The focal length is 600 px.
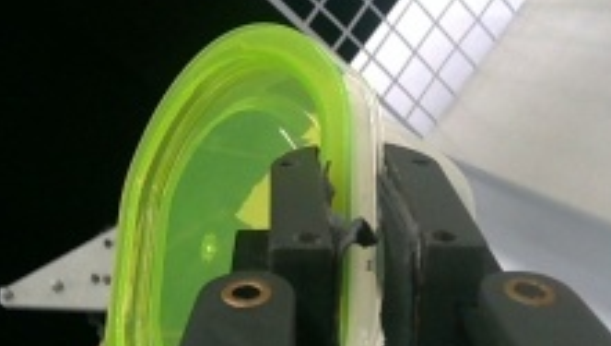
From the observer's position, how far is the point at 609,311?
287mm

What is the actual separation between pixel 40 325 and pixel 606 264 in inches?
45.87

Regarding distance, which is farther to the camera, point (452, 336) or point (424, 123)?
point (424, 123)

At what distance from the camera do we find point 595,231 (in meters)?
0.31

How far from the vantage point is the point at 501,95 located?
0.40m

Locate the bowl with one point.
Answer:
(225,178)

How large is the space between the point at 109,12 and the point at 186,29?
0.14m

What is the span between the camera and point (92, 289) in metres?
0.32

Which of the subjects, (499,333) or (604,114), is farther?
(604,114)

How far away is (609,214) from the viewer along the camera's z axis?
0.30m

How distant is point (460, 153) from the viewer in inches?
15.65

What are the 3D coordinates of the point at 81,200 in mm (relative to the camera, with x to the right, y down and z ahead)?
(-435, 53, 1161)

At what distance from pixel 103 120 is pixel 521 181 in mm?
940

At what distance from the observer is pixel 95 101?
111.7 centimetres

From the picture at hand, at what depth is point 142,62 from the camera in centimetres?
113.3

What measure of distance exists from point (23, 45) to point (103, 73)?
0.14 meters

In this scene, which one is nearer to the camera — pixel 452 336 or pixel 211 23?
pixel 452 336

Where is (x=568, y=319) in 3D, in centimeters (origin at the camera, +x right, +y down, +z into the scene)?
(3.0, 1.7, 6.9)
